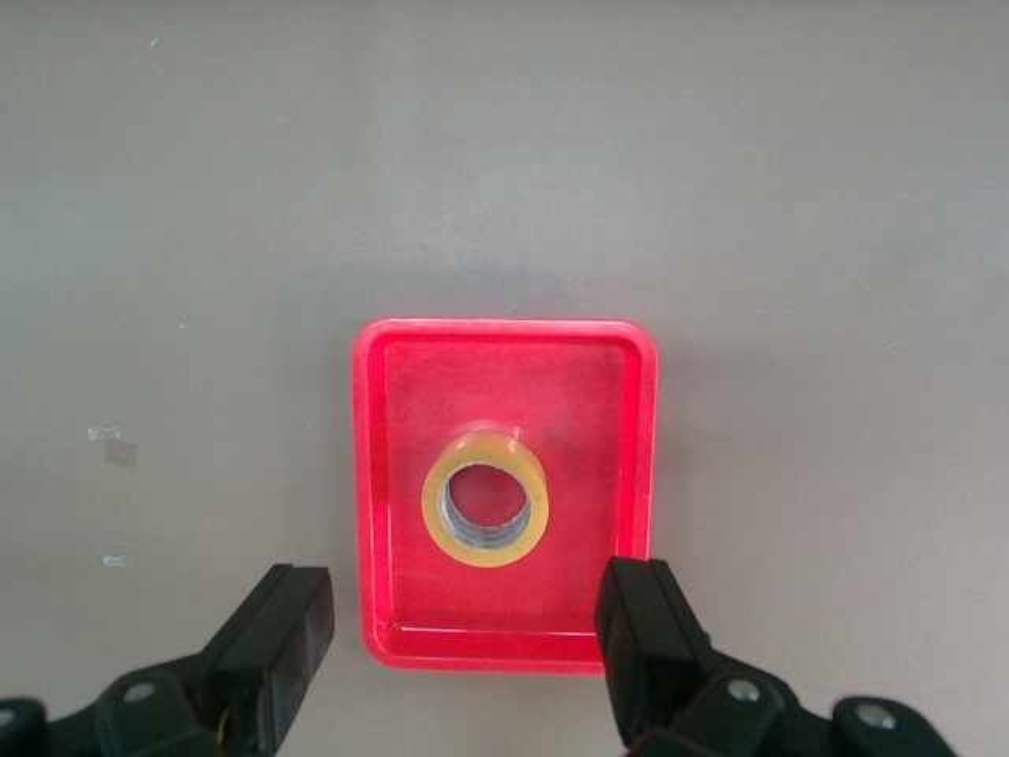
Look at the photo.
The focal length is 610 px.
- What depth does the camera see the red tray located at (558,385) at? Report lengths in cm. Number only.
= 56.0
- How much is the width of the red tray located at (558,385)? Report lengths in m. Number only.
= 0.264
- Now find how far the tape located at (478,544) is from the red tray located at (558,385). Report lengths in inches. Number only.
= 6.3
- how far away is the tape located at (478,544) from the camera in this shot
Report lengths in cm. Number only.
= 54.3
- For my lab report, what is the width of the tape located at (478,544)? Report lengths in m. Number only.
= 0.109
